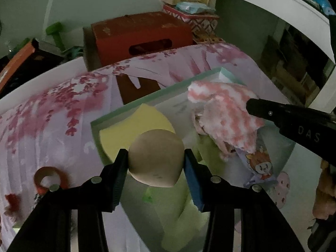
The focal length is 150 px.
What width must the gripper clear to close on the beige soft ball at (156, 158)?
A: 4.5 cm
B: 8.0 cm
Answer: A: 4.5 cm
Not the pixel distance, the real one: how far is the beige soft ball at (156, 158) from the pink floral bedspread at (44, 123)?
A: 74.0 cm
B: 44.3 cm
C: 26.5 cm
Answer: C: 26.5 cm
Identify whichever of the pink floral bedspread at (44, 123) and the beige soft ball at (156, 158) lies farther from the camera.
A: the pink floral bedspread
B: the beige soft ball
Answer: A: the pink floral bedspread
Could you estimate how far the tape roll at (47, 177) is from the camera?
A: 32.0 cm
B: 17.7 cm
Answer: B: 17.7 cm
